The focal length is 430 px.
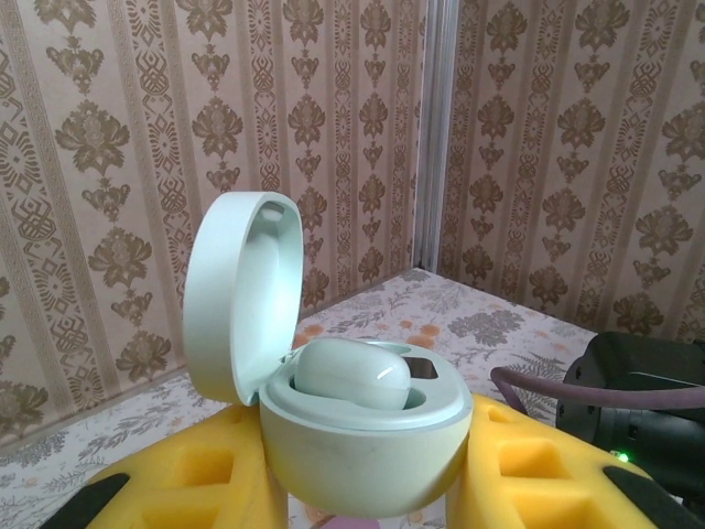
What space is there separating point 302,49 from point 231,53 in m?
0.109

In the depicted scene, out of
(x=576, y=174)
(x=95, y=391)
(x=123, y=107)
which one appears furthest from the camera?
(x=576, y=174)

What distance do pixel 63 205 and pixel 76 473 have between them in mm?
268

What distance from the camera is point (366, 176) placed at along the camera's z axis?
74.7 centimetres

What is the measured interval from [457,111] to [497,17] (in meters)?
0.159

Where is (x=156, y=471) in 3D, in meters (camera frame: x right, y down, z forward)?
(-0.030, 0.031, 0.064)

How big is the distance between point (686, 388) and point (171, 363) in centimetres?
56.6

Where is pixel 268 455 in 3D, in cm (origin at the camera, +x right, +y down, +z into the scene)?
(-1.5, 3.1, 7.0)

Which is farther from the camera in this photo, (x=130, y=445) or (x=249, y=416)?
(x=130, y=445)

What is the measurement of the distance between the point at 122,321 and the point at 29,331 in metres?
0.093

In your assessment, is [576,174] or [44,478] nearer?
[44,478]

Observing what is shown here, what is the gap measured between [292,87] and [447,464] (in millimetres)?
605

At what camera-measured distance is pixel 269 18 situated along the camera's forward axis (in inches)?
21.27

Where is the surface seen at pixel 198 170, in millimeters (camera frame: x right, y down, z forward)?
(-197, -119, 534)

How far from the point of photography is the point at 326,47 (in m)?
0.613

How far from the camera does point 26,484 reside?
40.1 cm

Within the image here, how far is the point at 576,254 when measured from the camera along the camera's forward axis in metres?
0.698

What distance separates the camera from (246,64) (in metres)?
0.537

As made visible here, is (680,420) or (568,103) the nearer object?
(680,420)

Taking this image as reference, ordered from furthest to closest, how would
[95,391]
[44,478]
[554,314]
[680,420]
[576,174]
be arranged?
[554,314], [576,174], [95,391], [44,478], [680,420]

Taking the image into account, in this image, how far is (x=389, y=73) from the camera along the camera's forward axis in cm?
71.4

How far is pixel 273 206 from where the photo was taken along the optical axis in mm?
90

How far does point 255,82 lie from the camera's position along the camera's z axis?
552mm
